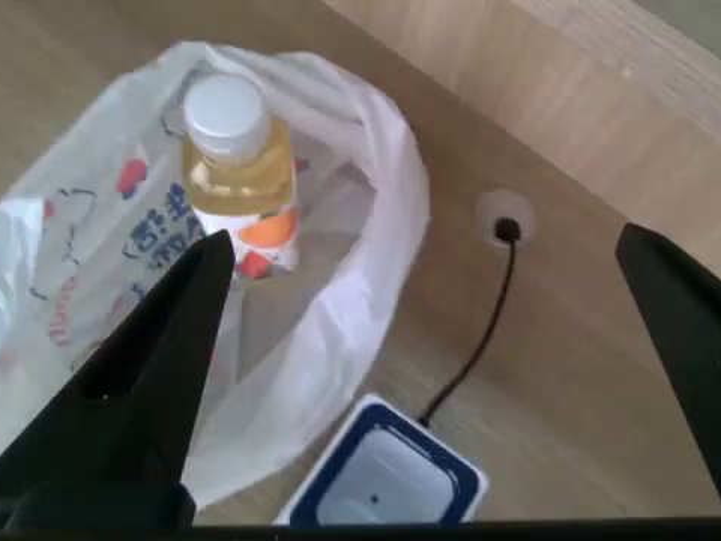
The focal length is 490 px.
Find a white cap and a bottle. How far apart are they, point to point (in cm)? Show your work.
White cap: pixel (227, 113), depth ≈ 23.4 cm
Bottle: pixel (238, 151), depth ≈ 24.1 cm
Offset in the image plane ≈ 1.7 cm
Depth offset = 24.1 - 23.4 = 0.7 cm
Straight-line distance = sqrt(offset in the image plane^2 + depth offset^2) = sqrt(1.7^2 + 0.7^2) = 1.8 cm
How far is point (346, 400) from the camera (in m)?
0.325
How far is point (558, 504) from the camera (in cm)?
35.5
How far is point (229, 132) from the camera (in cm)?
23.1
